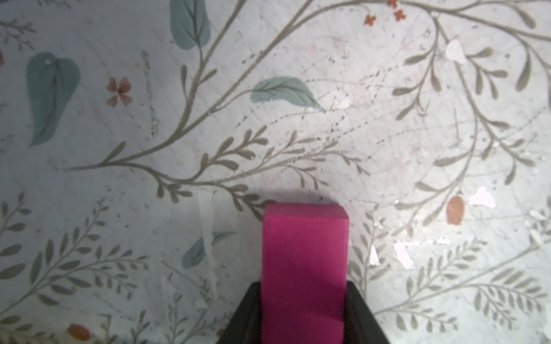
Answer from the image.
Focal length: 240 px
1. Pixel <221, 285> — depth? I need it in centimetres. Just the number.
10.3
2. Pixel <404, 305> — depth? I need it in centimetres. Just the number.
9.7
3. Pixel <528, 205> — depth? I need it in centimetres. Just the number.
8.6
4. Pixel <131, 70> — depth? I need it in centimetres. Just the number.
9.4
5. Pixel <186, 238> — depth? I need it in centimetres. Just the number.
10.1
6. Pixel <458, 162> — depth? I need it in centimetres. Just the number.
8.6
